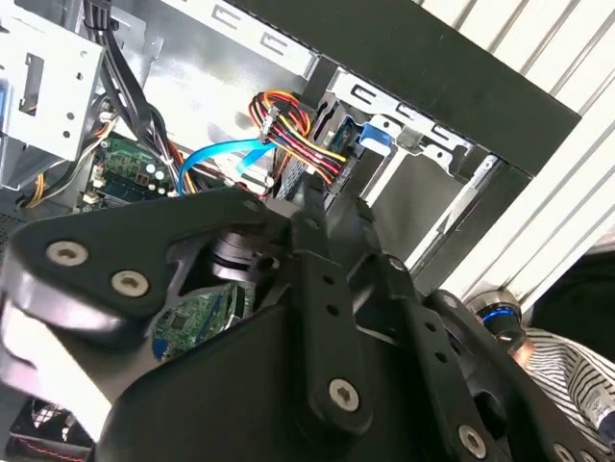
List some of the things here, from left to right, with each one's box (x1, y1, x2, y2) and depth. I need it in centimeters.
- multicolored wire bundle: [21, 118, 117, 208]; 34.2 cm
- black cable bundle: [84, 0, 182, 182]; 21.6 cm
- green circuit board: [105, 136, 172, 191]; 34.2 cm
- green circuit board: [154, 284, 237, 361]; 44.7 cm
- blue flat cable: [178, 139, 273, 196]; 23.5 cm
- blue flat cable: [236, 143, 275, 175]; 29.3 cm
- multicolored wire bundle: [249, 90, 346, 184]; 20.1 cm

